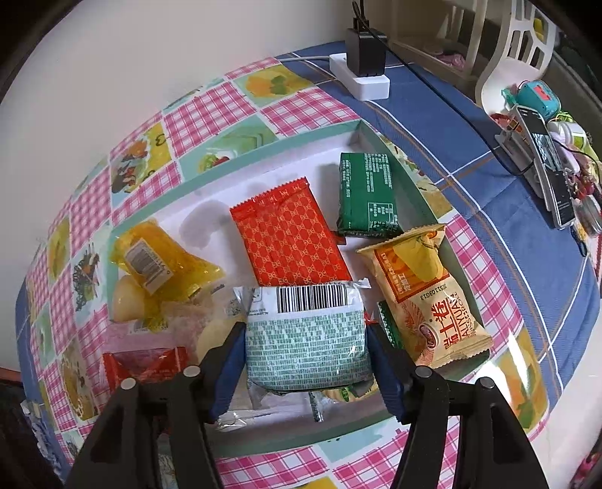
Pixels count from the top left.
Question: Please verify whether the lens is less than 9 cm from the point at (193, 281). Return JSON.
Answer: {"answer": false}

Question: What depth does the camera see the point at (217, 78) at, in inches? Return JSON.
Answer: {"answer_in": 10.8}

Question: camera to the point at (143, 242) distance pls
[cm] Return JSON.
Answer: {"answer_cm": 15.0}

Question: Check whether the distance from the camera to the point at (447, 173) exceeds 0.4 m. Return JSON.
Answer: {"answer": false}

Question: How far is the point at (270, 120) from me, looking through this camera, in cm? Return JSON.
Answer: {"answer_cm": 23.1}

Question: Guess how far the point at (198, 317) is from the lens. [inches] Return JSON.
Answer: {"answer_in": 5.4}

